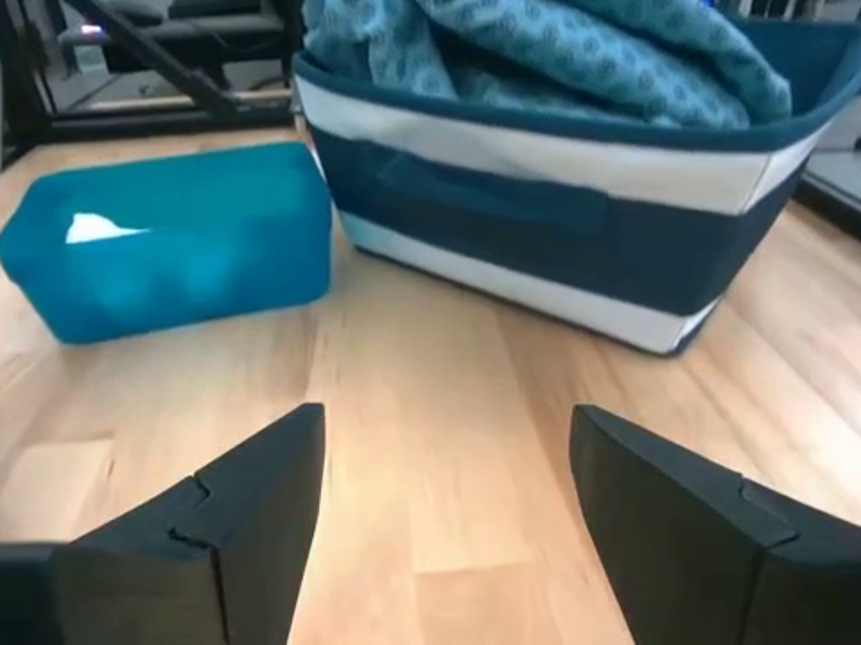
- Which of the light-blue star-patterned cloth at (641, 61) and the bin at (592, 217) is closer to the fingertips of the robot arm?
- The bin
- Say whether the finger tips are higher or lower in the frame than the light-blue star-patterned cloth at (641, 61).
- Lower
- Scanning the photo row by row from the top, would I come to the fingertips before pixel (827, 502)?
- Yes
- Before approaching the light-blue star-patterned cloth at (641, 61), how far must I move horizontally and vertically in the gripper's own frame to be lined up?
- Right: 11.3 cm, up: 7.9 cm
